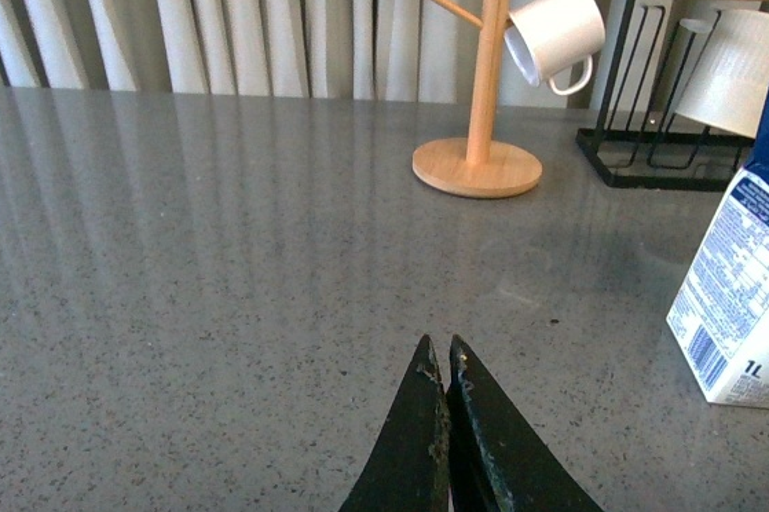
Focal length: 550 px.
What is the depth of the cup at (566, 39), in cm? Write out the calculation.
Actual size ≈ 7.9 cm
Edges: (517, 64), (602, 21)
Size in pixels = √((602 − 517)² + (64 − 21)²) = 95 px
Distance from the camera = focal length × actual size ÷ size in pixels = 550 × 7.9 ÷ 95 = 45.7 cm
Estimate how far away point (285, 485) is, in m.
0.235
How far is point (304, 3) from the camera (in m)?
0.679
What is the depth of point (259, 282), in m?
0.365
